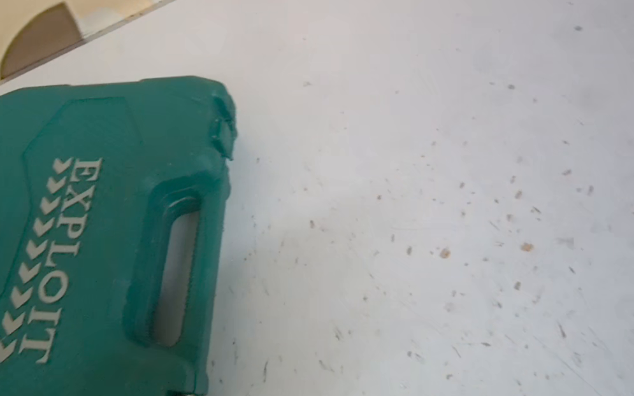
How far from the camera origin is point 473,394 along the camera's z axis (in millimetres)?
241

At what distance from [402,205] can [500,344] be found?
0.295 ft

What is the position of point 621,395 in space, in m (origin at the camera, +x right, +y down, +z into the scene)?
(0.145, 0.090, 0.239)

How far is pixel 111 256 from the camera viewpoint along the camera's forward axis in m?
0.22

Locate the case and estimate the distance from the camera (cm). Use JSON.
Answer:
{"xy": [86, 272], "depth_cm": 22.0}

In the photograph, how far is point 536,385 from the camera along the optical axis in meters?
0.24

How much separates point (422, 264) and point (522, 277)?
0.05 m

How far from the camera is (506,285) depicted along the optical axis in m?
0.27

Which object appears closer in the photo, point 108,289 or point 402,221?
point 108,289

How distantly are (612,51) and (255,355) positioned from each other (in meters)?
0.31

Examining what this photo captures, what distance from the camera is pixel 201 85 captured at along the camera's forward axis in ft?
0.89

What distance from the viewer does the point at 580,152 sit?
299 mm

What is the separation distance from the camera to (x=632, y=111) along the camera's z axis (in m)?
0.31

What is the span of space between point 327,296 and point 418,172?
10.0cm

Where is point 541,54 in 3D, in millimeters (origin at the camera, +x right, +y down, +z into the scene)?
(157, -97, 335)

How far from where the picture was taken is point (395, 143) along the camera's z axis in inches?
12.23

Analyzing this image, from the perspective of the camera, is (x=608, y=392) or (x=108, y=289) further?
(x=608, y=392)

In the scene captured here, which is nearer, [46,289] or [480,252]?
[46,289]
